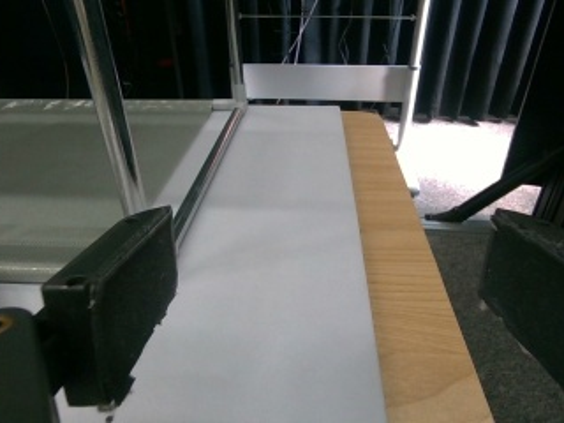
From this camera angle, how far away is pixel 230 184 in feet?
0.905

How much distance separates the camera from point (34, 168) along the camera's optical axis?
29.7 cm

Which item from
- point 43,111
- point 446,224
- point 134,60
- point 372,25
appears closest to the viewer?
point 43,111

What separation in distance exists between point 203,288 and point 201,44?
6.416 ft

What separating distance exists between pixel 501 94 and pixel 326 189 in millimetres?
2352

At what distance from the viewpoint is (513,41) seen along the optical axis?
202.0 cm

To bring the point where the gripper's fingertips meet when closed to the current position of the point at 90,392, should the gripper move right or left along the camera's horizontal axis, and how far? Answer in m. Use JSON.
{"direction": "left", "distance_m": 0.044}

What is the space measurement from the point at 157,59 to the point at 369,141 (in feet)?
5.560

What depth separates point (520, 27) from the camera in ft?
6.474

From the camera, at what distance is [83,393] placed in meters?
0.067

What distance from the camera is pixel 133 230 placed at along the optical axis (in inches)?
3.20

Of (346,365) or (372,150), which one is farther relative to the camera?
(372,150)

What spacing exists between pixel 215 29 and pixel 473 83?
4.701ft

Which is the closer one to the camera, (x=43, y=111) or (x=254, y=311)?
(x=254, y=311)

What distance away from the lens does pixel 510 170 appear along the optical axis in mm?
1009

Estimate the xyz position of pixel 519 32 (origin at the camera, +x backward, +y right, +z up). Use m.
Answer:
(-1.987, 1.257, 0.949)

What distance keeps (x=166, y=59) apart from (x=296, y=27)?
818 mm

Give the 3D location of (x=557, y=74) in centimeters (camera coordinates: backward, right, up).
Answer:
(-84.1, 62.0, 30.7)

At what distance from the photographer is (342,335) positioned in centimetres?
16.0

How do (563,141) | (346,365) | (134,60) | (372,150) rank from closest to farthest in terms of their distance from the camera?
(346,365) → (372,150) → (563,141) → (134,60)

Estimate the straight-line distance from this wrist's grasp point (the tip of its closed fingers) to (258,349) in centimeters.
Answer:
6.9

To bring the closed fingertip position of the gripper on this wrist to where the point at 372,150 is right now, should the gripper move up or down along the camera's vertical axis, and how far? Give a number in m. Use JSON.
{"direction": "up", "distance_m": 0.061}

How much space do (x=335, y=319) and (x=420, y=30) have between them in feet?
4.966

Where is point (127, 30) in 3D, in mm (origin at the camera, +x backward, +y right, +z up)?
(-1713, -687, 806)

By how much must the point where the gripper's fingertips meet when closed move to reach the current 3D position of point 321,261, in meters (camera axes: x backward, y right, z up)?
(-0.089, 0.010, -0.020)

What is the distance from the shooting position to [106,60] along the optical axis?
0.137 m
